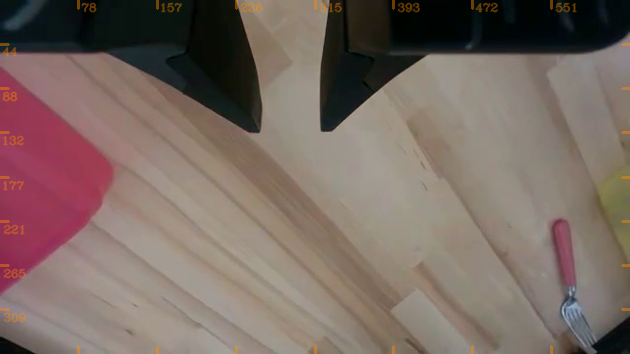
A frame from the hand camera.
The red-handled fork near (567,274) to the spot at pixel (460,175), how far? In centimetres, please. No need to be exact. Roughly 22 cm.
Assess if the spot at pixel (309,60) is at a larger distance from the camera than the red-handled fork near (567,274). No
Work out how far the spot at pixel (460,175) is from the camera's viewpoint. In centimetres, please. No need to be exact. 32 cm or so.
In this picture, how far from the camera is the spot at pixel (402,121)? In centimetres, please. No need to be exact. I'd say 29 cm.
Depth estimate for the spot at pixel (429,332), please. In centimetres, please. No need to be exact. 38 cm, roughly.
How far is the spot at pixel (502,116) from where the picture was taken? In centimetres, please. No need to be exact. Estimated at 31 cm.
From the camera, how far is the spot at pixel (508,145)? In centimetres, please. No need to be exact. It's 32 cm away.
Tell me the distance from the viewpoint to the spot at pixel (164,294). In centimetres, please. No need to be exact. 29 cm from the camera.
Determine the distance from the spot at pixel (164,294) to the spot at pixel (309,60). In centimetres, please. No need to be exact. The distance is about 25 cm.
